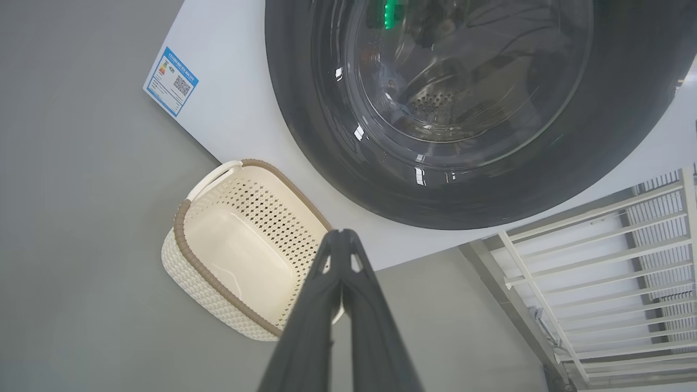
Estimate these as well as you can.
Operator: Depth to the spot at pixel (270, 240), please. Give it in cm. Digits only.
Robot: 55.9
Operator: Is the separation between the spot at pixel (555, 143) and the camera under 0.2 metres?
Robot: Nope
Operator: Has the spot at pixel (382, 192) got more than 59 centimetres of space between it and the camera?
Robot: Nope
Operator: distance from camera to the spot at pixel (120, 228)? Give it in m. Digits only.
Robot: 0.374
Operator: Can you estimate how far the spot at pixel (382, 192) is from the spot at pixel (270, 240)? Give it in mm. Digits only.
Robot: 275
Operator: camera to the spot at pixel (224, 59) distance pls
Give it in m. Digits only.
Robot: 0.396
